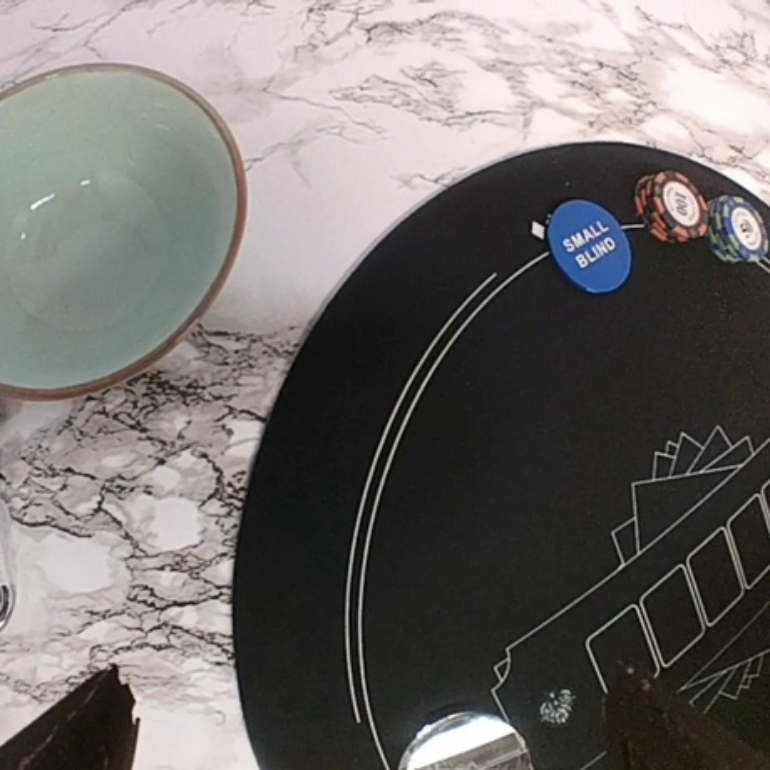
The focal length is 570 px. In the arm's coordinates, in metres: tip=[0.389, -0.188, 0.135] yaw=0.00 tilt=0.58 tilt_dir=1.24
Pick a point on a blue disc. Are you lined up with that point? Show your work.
Blue disc: at (588, 241)
Spot straight below the gripper: (301, 586)
Offset right in the image: about 0.139 m
Offset up in the image: about 0.152 m
Image right, in the arm's axes = (cos(yaw), sin(yaw)) = (cos(0.00), sin(0.00)) = (1.000, 0.000)
Image up, in the arm's axes = (-sin(yaw), cos(yaw)) = (0.000, 1.000)
Move = offset right * image right + offset up * image up = 0.139 * (1.000, 0.000) + 0.152 * (0.000, 1.000) = (0.139, 0.152) m
Goal = tip + move = (0.389, -0.188) + (0.139, 0.152) = (0.528, -0.036) m
Distance to move = sqrt(0.139^2 + 0.152^2) = 0.206 m
Lined up (within 0.02 m)? 0.206 >= 0.02, so no
